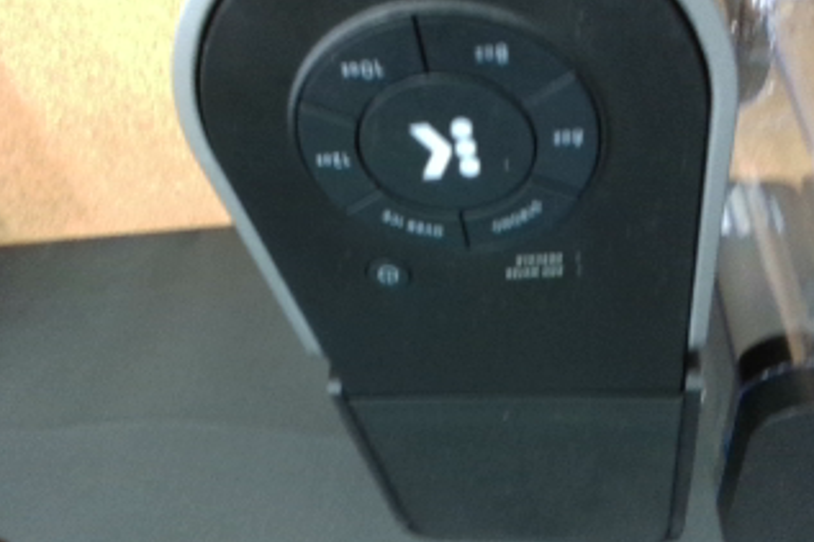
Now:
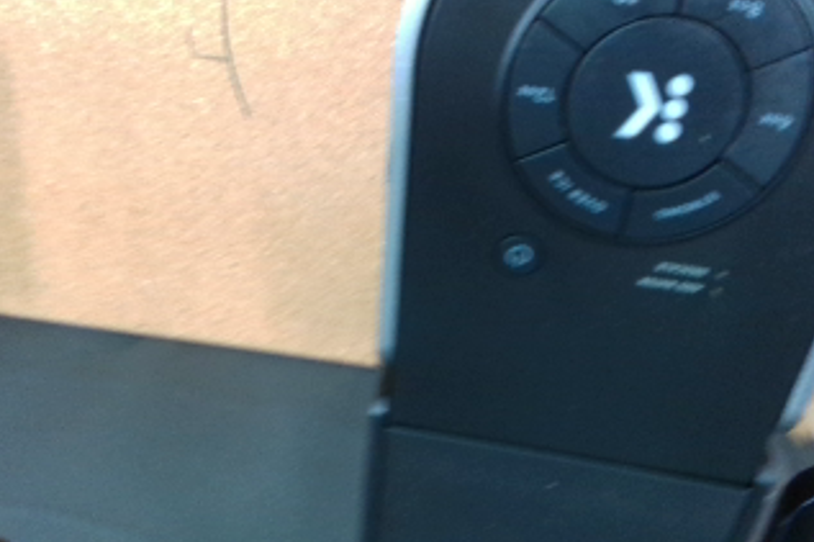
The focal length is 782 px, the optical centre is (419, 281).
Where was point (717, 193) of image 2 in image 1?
[539, 201]
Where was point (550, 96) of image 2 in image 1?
[346, 158]
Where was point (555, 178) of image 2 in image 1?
[388, 217]
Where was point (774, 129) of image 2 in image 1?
[569, 142]
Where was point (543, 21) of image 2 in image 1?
[307, 104]
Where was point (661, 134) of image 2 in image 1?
[465, 168]
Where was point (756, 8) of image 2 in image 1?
[500, 50]
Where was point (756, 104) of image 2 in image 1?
[540, 126]
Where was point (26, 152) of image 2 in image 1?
[25, 99]
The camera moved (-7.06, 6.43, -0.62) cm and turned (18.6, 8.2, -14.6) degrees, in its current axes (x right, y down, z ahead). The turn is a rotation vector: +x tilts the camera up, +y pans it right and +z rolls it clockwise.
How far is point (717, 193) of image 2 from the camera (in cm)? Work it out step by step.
Match in image 1: (539, 201)
Lens distortion: small
Corrected for the turn = (539, 201) rotated by (-18.6, -8.2, 14.6) degrees = (412, 474)
Shift in x = 412 - 717 = -305 px
Pixels from centre = 412 - 419 = -7 px
Depth = (focal length * move right - pixels from centre * move ahead) / shift = (782 * (-7.06) - (-7) * (-0.62)) / (-305) = (-5520.92 - 4.34) / (-305) = -5525.26 / (-305) = 18.1 cm
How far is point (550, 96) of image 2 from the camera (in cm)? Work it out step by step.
Match in image 1: (346, 158)
Lens distortion: small
Corrected for the turn = (346, 158) rotated by (-18.6, -8.2, 14.6) degrees = (233, 382)
Shift in x = 233 - 550 = -317 px
Pixels from centre = 233 - 419 = -186 px
Depth = (focal length * move right - pixels from centre * move ahead) / shift = (782 * (-7.06) - (-186) * (-0.62)) / (-317) = (-5520.92 - 115.32) / (-317) = -5636.24 / (-317) = 17.8 cm
